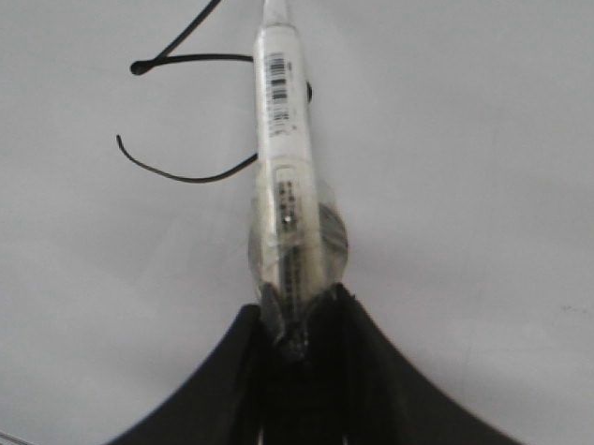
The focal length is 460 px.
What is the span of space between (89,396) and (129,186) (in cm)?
17.4

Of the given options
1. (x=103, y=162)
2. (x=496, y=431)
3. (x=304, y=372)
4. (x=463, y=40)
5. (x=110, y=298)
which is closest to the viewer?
(x=496, y=431)

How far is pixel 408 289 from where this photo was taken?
191 mm

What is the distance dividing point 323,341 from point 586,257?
11.9cm

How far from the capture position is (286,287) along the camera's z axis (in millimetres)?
106

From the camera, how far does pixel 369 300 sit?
20.0 centimetres

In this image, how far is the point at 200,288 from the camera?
0.224m

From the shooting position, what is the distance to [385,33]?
14.2 centimetres

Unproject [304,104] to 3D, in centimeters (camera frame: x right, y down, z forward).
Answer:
(0.2, -2.9, 11.3)

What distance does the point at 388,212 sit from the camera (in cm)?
17.5

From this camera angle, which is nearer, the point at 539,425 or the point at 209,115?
the point at 209,115

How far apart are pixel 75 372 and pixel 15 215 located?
0.375 ft

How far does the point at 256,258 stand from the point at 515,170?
9.5 centimetres

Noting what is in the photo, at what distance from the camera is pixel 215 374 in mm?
81

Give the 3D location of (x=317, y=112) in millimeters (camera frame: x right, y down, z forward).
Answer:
(7, -39, 162)

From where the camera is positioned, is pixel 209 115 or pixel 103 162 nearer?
pixel 209 115

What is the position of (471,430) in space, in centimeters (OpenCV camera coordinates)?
(2.4, 2.8, 6.4)

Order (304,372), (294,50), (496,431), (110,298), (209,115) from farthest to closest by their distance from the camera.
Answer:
(110,298) > (209,115) > (294,50) > (304,372) > (496,431)

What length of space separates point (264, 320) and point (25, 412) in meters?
0.321

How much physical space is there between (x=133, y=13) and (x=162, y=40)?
0.043ft

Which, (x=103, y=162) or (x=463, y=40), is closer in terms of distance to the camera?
(x=463, y=40)

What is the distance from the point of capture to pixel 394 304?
198 millimetres

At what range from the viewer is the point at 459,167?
15.8 cm
